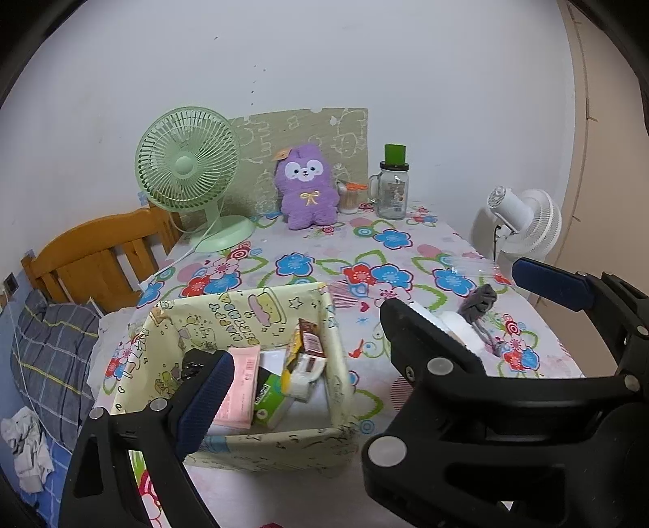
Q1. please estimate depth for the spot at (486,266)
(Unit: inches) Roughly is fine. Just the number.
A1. 16

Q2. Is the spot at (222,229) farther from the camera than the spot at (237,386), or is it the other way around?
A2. spot at (222,229)

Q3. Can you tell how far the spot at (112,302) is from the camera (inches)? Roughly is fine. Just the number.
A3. 27

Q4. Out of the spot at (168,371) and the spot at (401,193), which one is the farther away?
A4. spot at (401,193)

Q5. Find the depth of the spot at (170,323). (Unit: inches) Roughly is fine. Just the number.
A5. 9

